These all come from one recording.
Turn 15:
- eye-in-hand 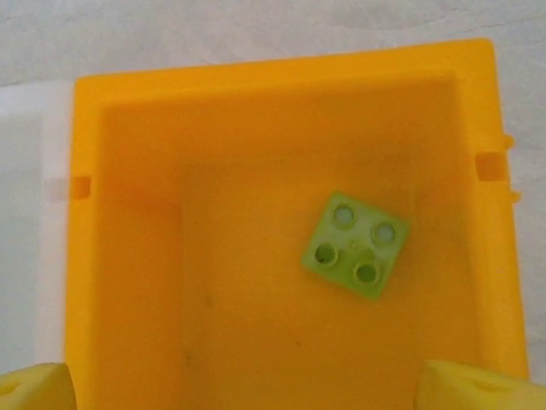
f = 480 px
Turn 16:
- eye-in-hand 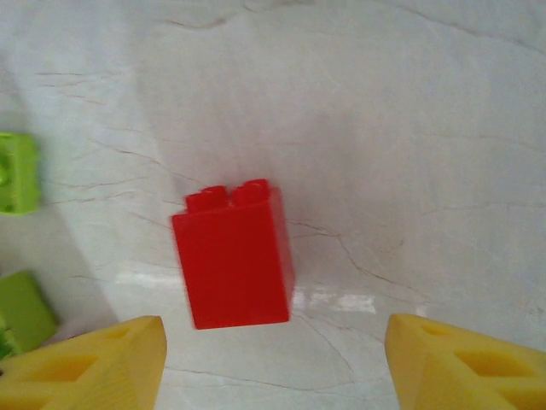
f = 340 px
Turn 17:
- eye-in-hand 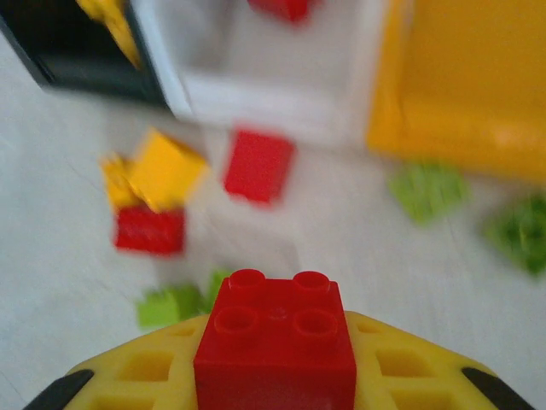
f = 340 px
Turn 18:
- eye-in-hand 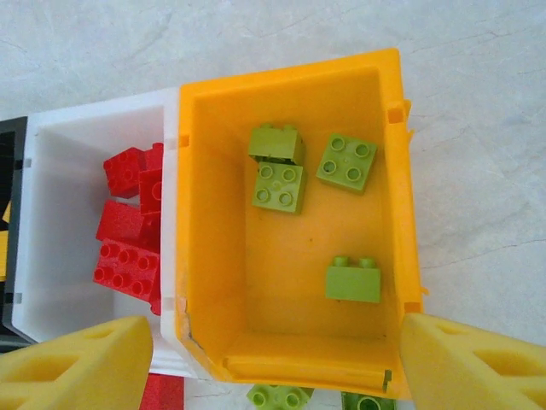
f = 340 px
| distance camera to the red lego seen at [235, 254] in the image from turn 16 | 104 mm |
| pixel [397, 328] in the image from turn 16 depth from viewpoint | 86 mm |
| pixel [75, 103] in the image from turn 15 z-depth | 140 mm |
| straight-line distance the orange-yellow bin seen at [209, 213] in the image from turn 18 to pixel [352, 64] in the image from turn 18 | 113 mm |
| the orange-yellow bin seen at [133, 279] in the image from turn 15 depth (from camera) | 156 mm |
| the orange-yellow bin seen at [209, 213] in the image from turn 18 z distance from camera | 200 mm |
